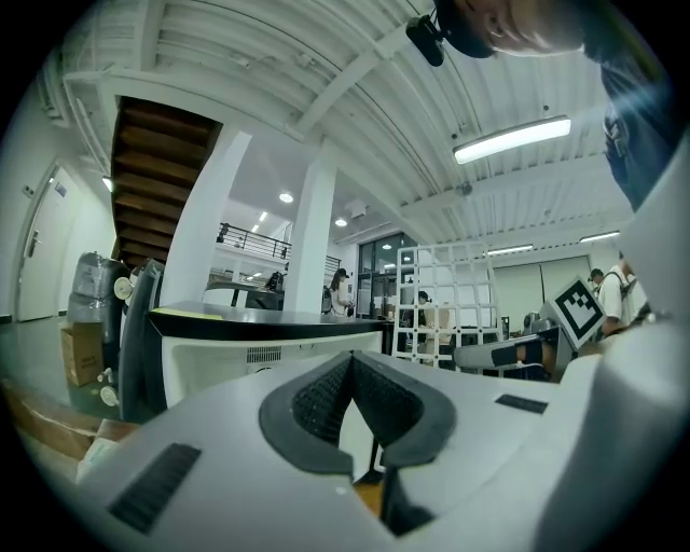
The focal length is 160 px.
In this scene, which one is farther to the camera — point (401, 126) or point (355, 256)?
point (355, 256)

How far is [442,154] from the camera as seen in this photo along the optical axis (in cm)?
143.5

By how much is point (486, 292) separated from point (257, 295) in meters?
5.987

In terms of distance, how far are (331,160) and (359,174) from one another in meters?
0.438

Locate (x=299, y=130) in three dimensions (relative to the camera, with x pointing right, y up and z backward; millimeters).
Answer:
(-442, 1311, -1185)

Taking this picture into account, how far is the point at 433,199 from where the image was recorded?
6.974 feet

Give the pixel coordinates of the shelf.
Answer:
(446, 298)

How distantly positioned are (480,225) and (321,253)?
3357mm

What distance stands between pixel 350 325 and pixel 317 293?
0.937 metres

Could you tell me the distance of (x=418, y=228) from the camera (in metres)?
2.881

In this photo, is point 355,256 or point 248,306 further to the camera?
point 355,256

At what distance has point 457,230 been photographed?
305.3cm

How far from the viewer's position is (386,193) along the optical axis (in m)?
2.170

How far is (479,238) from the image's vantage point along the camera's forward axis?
3.162 meters

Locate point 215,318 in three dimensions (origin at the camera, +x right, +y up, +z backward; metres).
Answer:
(-0.150, -0.052, -0.152)

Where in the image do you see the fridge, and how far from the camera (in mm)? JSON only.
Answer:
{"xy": [249, 355], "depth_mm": 334}

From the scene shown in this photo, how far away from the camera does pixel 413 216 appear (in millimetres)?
2471

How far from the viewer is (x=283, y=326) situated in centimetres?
20.3
